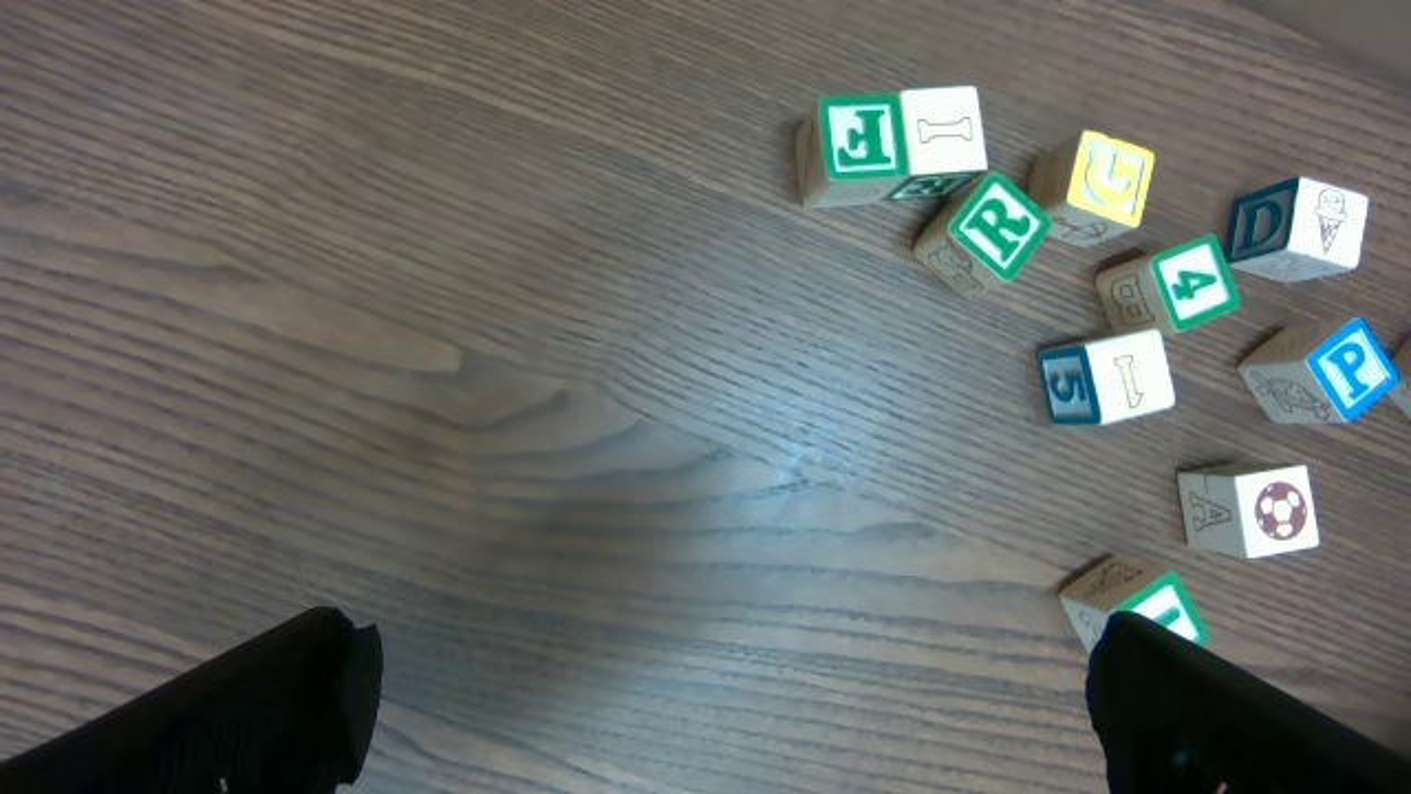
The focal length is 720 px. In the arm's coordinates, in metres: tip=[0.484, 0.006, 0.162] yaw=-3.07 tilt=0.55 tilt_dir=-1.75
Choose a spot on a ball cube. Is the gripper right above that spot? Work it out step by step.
Ball cube: pixel (1246, 503)
Where the gripper would land: (636, 524)
Offset right in the image ≈ 0.219 m
Offset up in the image ≈ 0.009 m
Image right, in the arm's axes = (cos(yaw), sin(yaw)) = (cos(-3.07), sin(-3.07)) = (-0.997, -0.072)
Image up, in the arm's axes = (-sin(yaw), cos(yaw)) = (0.072, -0.997)
Move = offset right * image right + offset up * image up = 0.219 * (-0.997, -0.072) + 0.009 * (0.072, -0.997) = (-0.218, -0.025) m
New position = tip + move = (0.484, 0.006) + (-0.218, -0.025) = (0.266, -0.019) m
Distance to move = sqrt((-0.218)^2 + (-0.025)^2) = 0.219 m
Lined up (within 0.02 m)? 0.219 >= 0.02, so no
